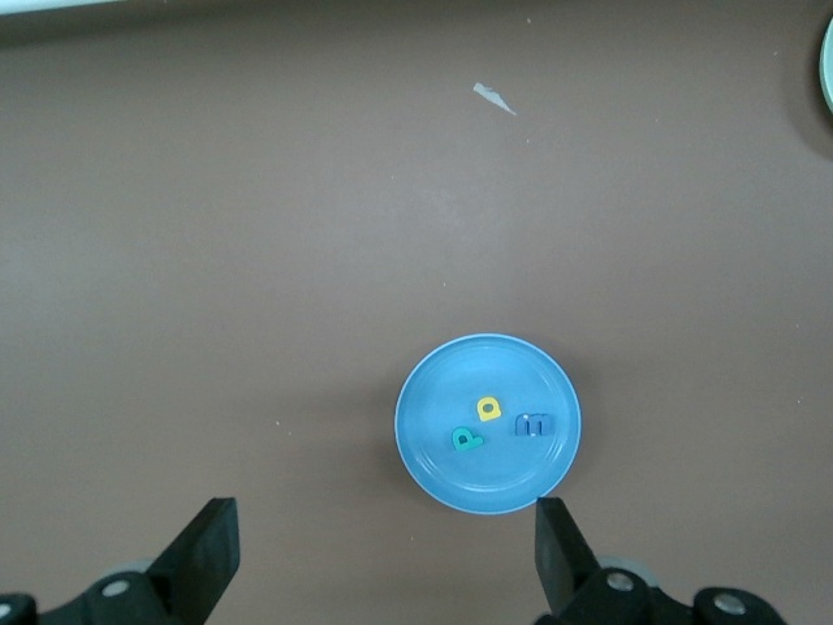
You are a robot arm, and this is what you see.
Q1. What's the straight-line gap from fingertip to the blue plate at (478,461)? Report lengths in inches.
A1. about 16.2 inches

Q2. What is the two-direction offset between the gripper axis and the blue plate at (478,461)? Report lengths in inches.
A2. right: 2.9 inches, then down: 5.1 inches

